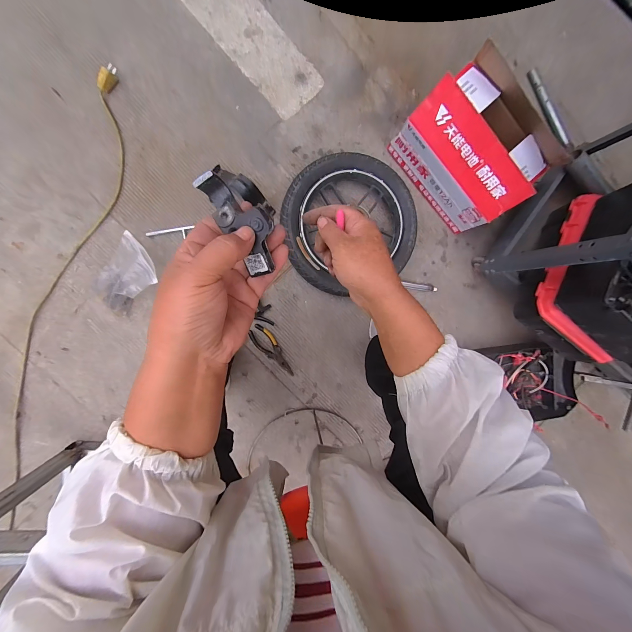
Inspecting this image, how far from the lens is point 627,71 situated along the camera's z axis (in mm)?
814

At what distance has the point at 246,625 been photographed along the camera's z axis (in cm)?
16.4

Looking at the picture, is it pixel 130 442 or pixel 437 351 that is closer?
pixel 130 442

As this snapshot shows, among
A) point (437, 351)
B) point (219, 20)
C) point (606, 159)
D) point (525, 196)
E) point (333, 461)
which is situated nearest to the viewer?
point (437, 351)

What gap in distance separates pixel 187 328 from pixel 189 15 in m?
0.94

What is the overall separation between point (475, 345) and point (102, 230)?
110.5 cm

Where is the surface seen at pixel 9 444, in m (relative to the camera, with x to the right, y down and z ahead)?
(-0.826, 0.347, 0.726)

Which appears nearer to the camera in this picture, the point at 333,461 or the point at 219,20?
the point at 333,461

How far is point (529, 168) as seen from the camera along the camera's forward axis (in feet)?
2.18

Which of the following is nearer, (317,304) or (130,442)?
(130,442)

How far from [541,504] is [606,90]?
1.28 metres

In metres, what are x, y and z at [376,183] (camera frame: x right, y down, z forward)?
(0.158, -0.348, 0.708)

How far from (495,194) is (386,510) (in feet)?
2.29

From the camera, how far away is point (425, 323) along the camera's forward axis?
26.6 centimetres

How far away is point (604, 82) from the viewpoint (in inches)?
32.86

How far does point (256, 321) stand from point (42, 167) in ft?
2.16

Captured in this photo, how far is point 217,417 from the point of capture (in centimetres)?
23.0

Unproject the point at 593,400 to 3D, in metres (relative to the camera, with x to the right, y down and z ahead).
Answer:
(0.917, 0.279, 0.893)

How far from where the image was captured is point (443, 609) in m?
0.17

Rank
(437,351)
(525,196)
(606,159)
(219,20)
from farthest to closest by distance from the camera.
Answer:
(606,159) → (219,20) → (525,196) → (437,351)

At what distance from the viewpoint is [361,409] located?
81.1cm

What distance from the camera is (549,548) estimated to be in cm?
17.5

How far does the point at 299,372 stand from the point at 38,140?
0.89m
